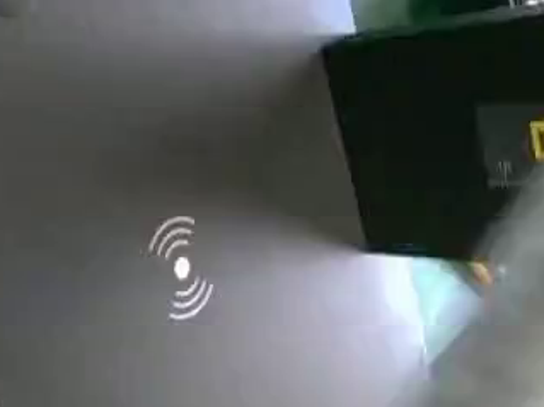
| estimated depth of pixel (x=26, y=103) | 32 centimetres |
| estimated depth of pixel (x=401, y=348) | 58 centimetres |
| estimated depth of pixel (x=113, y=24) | 36 centimetres |
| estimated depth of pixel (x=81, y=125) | 34 centimetres |
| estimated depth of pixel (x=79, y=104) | 34 centimetres |
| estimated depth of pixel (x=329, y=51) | 49 centimetres |
